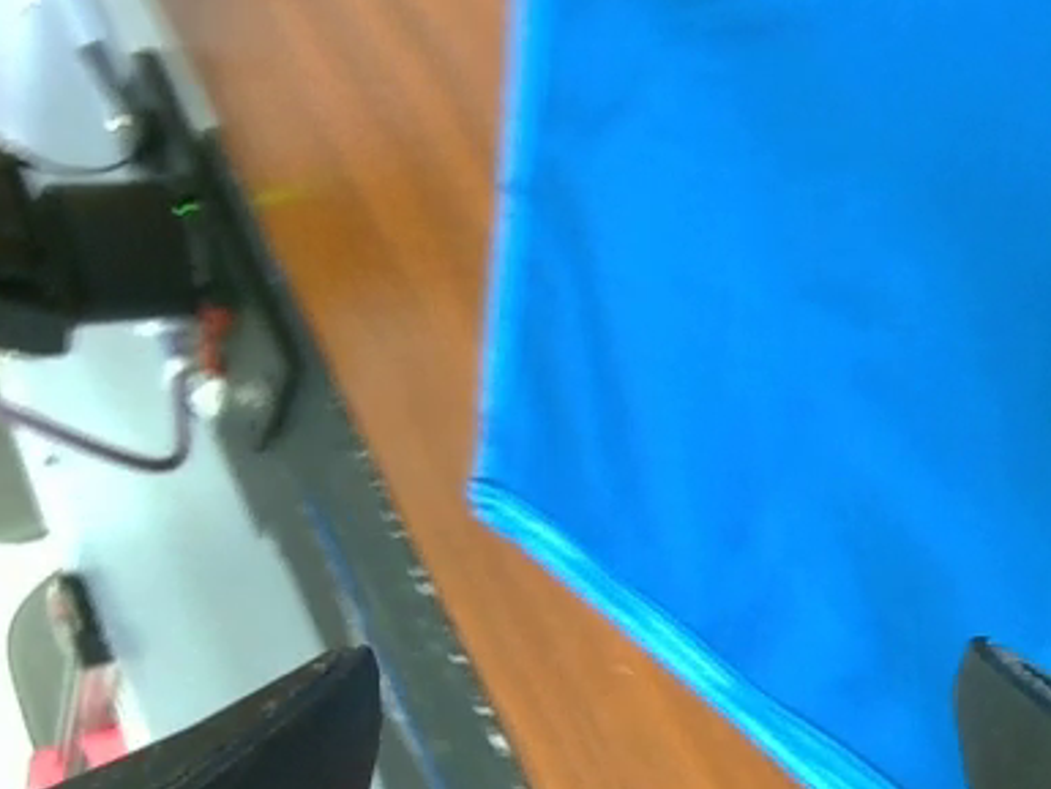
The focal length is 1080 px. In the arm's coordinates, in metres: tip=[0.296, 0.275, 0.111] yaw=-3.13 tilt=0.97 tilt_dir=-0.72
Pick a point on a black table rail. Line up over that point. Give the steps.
Black table rail: pixel (408, 768)
Spot straight below the gripper: (1034, 532)
Gap right in the picture ≈ -0.281 m
Gap up in the picture ≈ -0.168 m
Picture right, in the arm's axes = (cos(yaw), sin(yaw)) = (cos(-3.13), sin(-3.13)) = (-1.000, -0.012)
Picture up, in the arm's axes = (-sin(yaw), cos(yaw)) = (0.012, -1.000)
Move = gap right × picture right + gap up × picture up = -0.281 × (-1.000, -0.012) + (-0.168) × (0.012, -1.000) = (0.279, 0.171) m
New position = tip + move = (0.296, 0.275) + (0.279, 0.171) = (0.575, 0.446) m
Length of the move = √(0.279² + 0.171²) = 0.327 m
Already lined up (within 0.02 m)? 0.327 ≥ 0.02, so no
